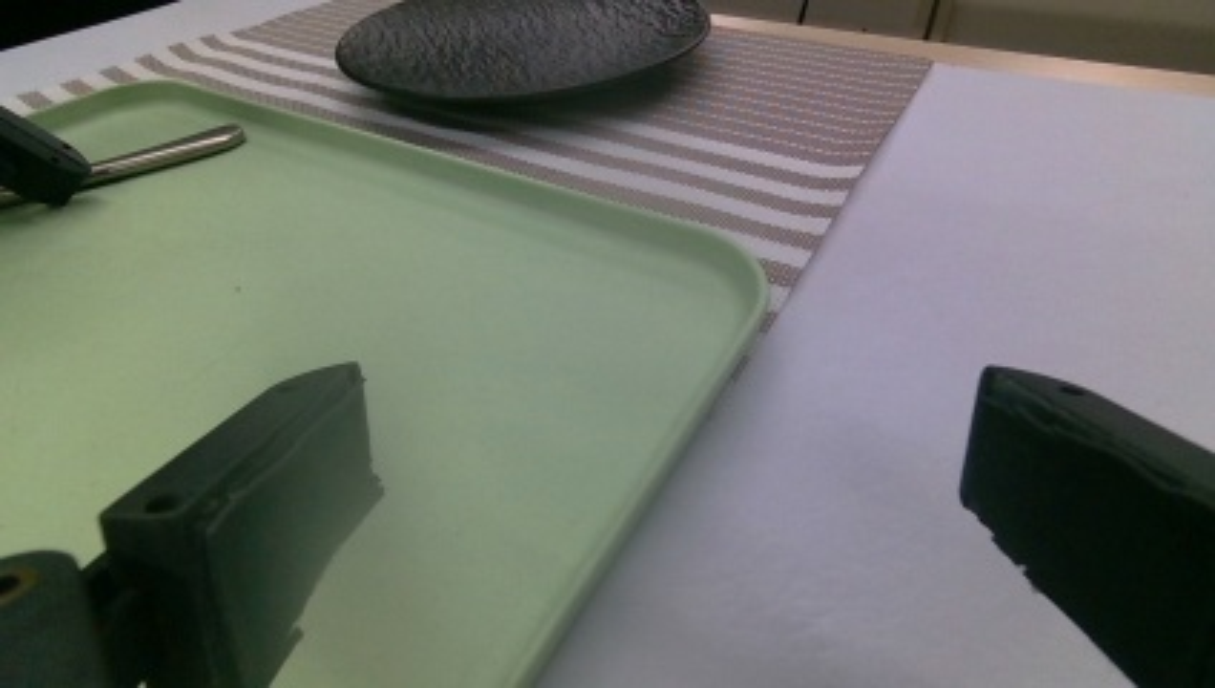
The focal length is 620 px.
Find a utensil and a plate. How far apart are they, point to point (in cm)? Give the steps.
Utensil: pixel (161, 150), depth ≈ 27.8 cm
Plate: pixel (522, 44), depth ≈ 34.9 cm
Offset across the image ≈ 17.4 cm
Depth offset = 34.9 − 27.8 = 7.1 cm
Distance = √(offset across the image² + depth offset²) = √(17.4² + 7.1²) = 18.8 cm
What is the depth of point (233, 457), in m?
0.065
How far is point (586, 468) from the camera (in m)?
0.154
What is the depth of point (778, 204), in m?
0.237
